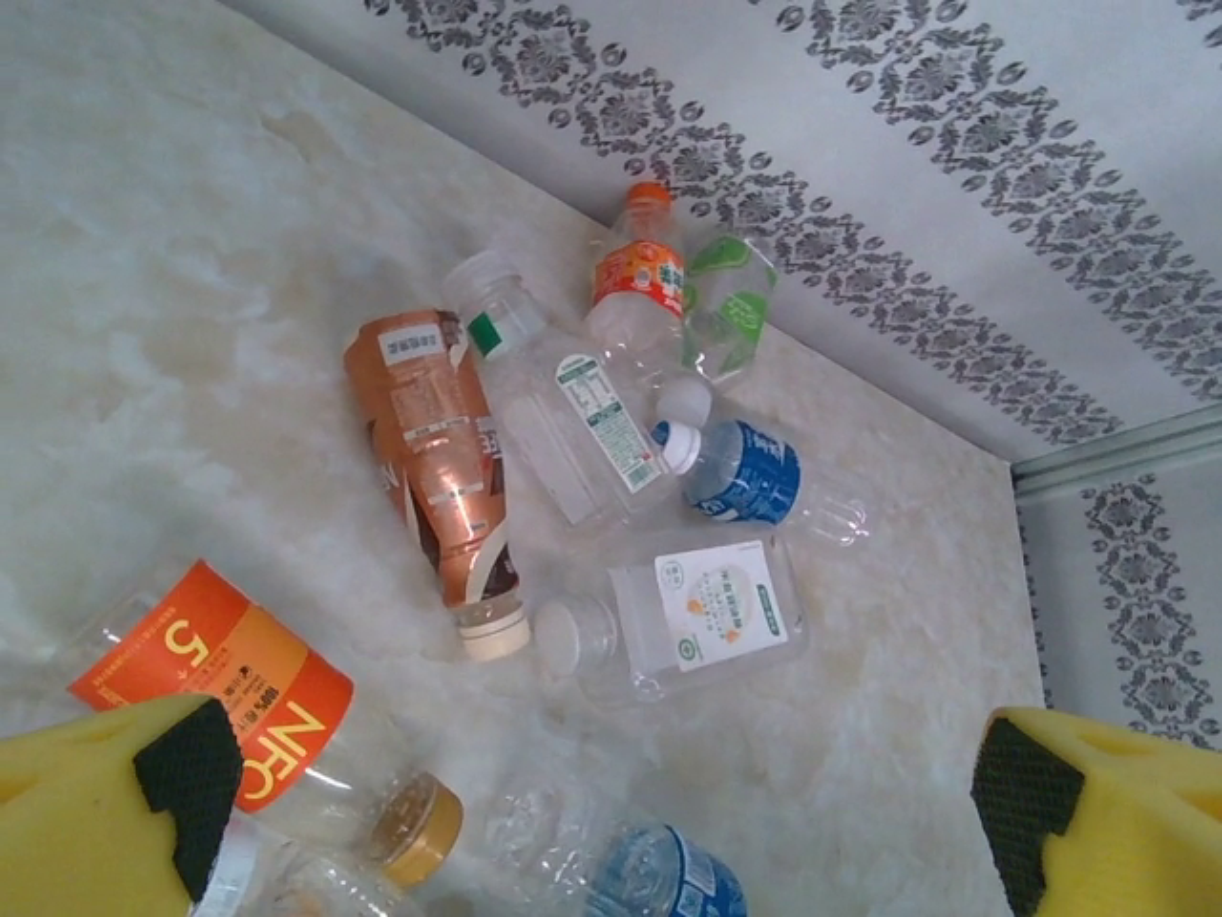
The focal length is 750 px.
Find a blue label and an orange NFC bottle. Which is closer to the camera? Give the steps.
Blue label: at (760, 495), depth ≈ 45.4 cm
Orange NFC bottle: at (333, 774), depth ≈ 31.7 cm
Compare the depths: 31.7 < 45.4
Closer to the camera: orange NFC bottle
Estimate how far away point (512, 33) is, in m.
0.415
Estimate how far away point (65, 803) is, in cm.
6.6
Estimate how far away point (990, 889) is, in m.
0.562
